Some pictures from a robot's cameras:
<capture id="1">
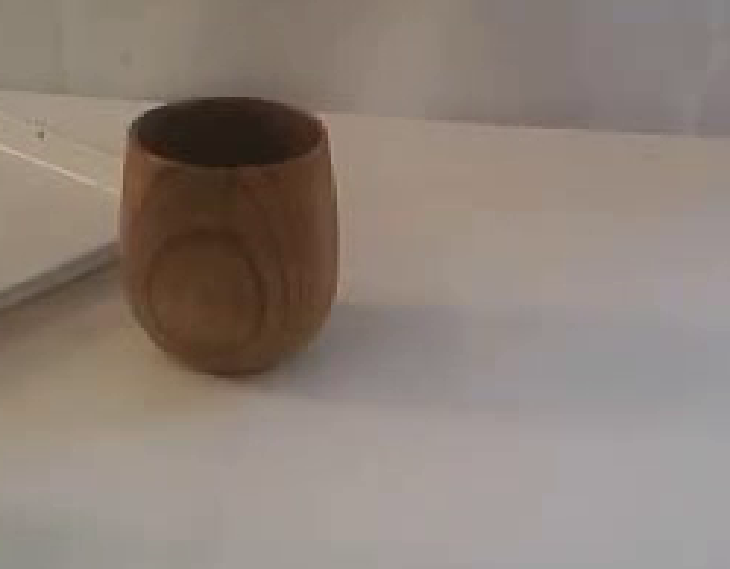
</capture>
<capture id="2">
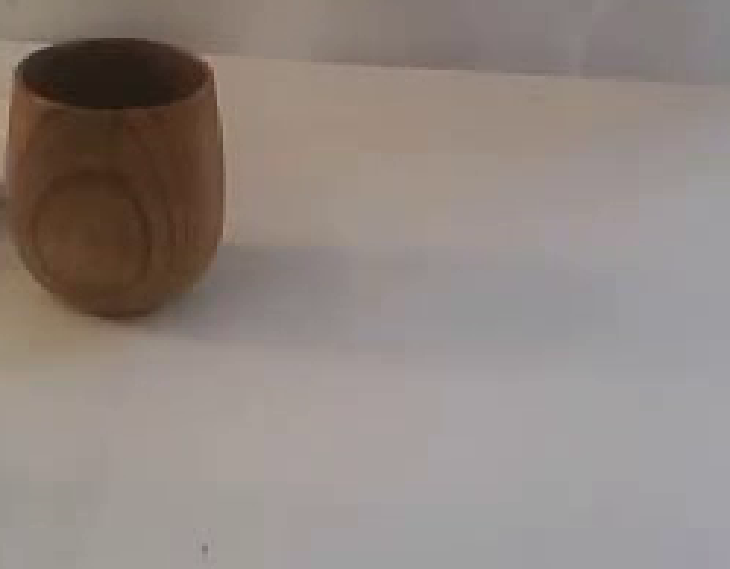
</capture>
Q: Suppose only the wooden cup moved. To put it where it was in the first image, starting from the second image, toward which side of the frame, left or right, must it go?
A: Right.
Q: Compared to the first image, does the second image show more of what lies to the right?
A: Yes.
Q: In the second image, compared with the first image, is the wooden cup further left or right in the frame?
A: Left.
